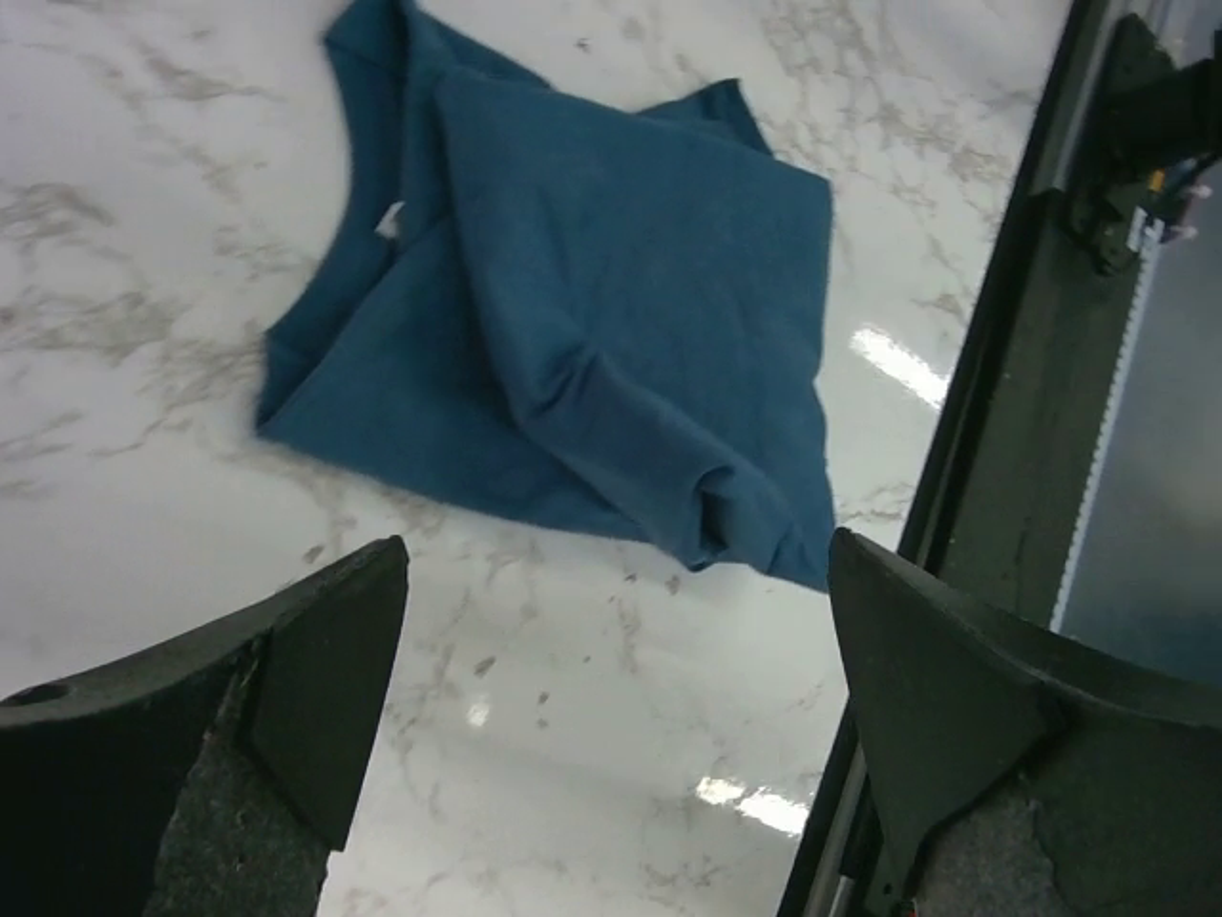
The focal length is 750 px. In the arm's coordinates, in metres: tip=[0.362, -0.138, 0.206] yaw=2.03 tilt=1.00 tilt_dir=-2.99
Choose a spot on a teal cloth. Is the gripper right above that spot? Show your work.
Teal cloth: at (579, 342)
Where the gripper would land: (431, 525)
Gap right in the image ≈ 0.051 m
Gap up in the image ≈ 0.075 m
Image right, in the arm's axes = (cos(yaw), sin(yaw)) = (cos(2.03), sin(2.03)) = (-0.443, 0.896)
Image up, in the arm's axes = (-sin(yaw), cos(yaw)) = (-0.896, -0.443)
Move = gap right × image right + gap up × image up = 0.051 × (-0.443, 0.896) + 0.075 × (-0.896, -0.443) = (-0.090, 0.012) m
New position = tip + move = (0.362, -0.138) + (-0.090, 0.012) = (0.272, -0.126) m
Length of the move = √((-0.090)² + 0.012²) = 0.091 m
Lined up (within 0.02 m)? 0.091 ≥ 0.02, so no
